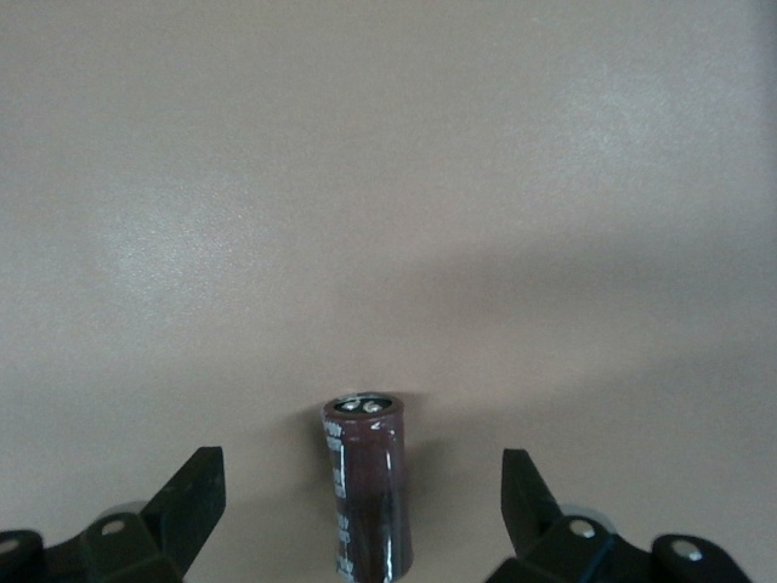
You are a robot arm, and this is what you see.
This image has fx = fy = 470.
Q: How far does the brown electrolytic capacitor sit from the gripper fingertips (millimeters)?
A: 5 millimetres
